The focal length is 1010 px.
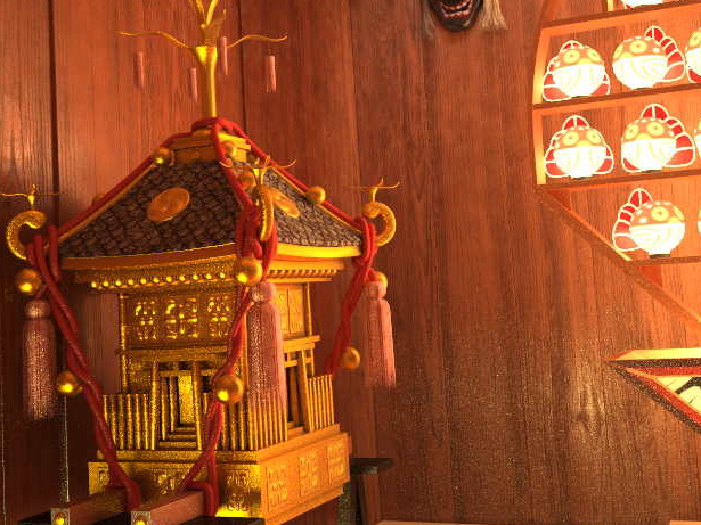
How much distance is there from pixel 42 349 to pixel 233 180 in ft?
1.60

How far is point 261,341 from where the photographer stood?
5.68 ft

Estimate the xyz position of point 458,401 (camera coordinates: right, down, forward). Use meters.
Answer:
(0.37, 0.47, 3.45)

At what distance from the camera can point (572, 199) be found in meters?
3.29

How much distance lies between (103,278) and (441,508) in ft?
6.18

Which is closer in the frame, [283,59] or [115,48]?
[115,48]

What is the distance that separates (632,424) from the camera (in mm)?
3220

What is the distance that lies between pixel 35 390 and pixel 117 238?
325 millimetres

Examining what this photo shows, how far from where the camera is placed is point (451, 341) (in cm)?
346

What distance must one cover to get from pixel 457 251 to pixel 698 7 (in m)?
1.21

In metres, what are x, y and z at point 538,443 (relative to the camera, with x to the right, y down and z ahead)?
(0.62, 0.59, 3.34)

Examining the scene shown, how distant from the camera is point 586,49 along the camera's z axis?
2672 millimetres

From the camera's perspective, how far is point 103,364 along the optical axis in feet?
7.33

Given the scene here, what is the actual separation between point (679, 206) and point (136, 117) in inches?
68.3

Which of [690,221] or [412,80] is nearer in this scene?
[690,221]

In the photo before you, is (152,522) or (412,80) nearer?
(152,522)

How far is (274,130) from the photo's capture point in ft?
9.94

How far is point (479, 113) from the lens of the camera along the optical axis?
135 inches

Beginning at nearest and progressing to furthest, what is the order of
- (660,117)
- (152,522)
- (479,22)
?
(152,522) → (660,117) → (479,22)

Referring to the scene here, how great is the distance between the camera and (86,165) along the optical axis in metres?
2.20

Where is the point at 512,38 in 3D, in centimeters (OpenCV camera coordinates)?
(55, -76, 338)

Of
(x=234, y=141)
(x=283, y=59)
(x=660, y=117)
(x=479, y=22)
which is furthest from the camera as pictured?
(x=479, y=22)

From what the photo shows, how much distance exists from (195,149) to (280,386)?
1.90ft
